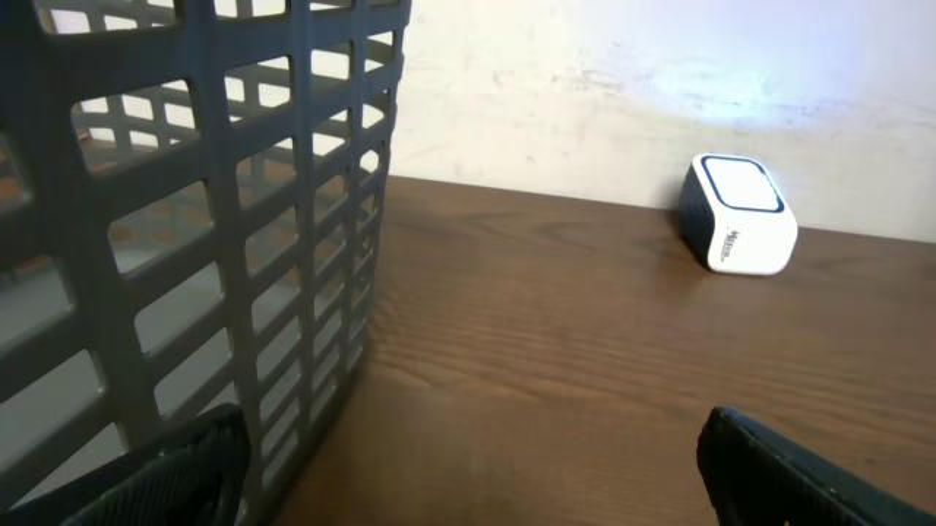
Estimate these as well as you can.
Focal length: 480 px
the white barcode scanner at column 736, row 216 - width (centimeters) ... 11
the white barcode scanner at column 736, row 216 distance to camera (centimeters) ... 45
